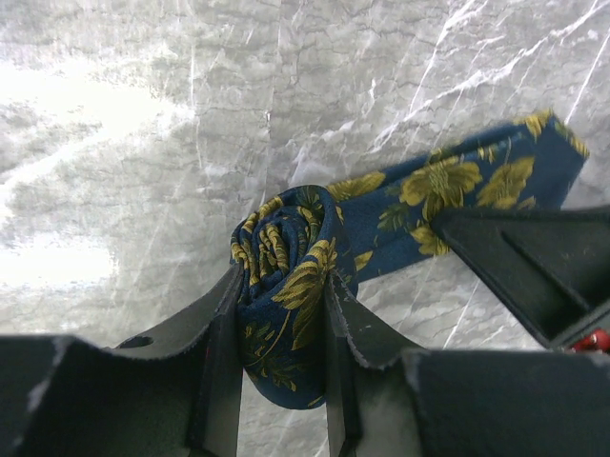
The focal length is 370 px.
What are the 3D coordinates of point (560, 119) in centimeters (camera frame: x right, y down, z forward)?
(16.3, -7.1, 23.4)

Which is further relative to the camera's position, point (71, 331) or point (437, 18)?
point (437, 18)

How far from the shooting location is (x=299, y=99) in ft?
0.60

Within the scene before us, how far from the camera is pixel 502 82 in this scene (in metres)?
0.21

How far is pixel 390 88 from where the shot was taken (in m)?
0.20

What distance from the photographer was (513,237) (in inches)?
6.97

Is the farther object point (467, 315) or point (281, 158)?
point (467, 315)

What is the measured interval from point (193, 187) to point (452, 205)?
5.43 inches

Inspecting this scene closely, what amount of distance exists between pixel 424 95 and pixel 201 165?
124 mm

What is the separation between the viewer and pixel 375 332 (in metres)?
0.08

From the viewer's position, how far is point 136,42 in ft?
0.51

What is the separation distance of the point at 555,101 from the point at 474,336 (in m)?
0.16

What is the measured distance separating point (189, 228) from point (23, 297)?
0.08 metres

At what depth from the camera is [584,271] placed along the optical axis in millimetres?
162

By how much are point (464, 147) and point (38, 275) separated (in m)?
0.23

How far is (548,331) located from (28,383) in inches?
7.53

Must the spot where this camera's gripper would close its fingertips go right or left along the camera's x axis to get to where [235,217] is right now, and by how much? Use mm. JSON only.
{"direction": "left", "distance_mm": 28}

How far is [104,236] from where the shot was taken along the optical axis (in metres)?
0.17

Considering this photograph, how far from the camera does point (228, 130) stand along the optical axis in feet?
0.57

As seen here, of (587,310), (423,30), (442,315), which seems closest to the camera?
(587,310)

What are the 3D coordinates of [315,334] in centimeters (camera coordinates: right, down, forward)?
(0.2, 2.3, 8.3)

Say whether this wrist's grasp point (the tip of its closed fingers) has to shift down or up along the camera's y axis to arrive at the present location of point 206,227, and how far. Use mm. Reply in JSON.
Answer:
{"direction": "up", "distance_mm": 20}

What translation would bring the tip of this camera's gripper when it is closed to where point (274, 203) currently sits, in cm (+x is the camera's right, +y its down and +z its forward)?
(-0.7, -3.0, 1.3)

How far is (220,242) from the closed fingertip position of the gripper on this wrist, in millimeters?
51

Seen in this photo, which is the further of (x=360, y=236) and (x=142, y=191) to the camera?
(x=360, y=236)

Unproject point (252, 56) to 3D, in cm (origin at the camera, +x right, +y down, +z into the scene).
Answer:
(-2.4, -8.0, 17.1)

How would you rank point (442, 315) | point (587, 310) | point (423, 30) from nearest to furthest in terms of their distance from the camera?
1. point (587, 310)
2. point (423, 30)
3. point (442, 315)
